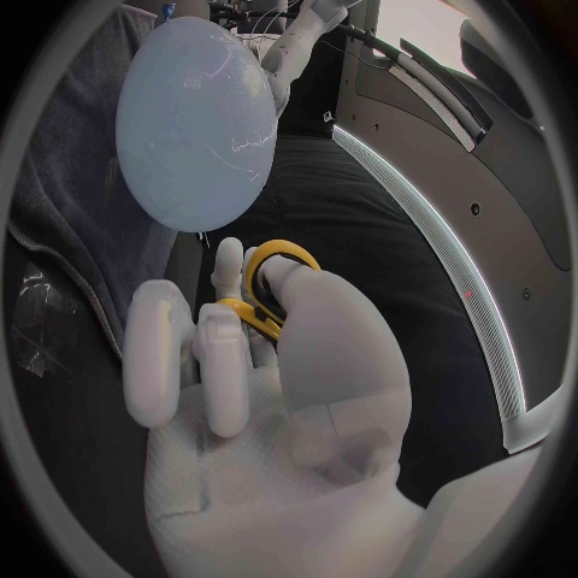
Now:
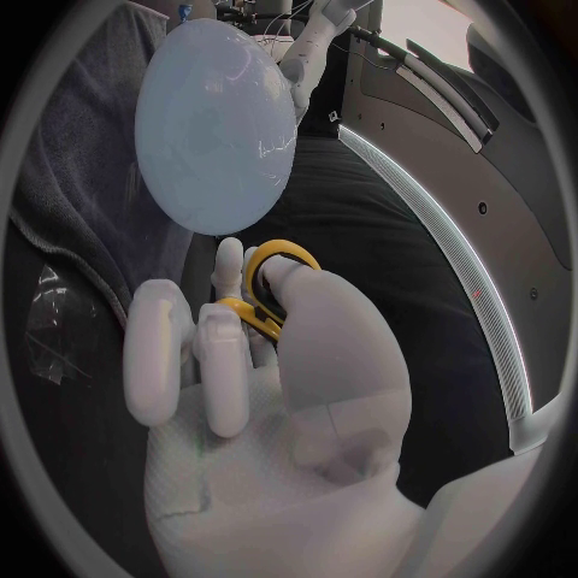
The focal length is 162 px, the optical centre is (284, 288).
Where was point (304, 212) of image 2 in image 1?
[295, 211]
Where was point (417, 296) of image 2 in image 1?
[409, 296]
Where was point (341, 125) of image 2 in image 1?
[335, 126]
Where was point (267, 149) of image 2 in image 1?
[242, 144]
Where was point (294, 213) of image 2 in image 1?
[286, 213]
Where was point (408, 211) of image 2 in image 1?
[401, 211]
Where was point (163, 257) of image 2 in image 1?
[144, 254]
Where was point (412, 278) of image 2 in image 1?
[404, 278]
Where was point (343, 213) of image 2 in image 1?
[335, 213]
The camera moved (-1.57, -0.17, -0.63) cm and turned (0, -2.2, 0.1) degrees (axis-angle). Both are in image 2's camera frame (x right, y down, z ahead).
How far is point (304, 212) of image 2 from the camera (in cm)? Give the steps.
In image 1: (295, 211)
Lens distortion: too large to triangulate
Estimated depth ≈ 103.5 cm
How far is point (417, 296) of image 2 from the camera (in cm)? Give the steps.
In image 1: (409, 296)
Lens distortion: too large to triangulate
Estimated depth ≈ 80.8 cm
